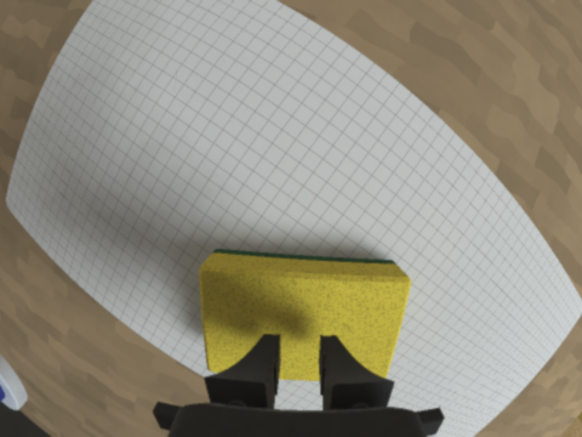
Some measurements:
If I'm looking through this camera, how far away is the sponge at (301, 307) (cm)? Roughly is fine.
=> 12
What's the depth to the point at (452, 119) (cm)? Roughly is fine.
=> 13
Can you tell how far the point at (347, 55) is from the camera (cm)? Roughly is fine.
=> 13
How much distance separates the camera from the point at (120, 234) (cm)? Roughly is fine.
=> 15
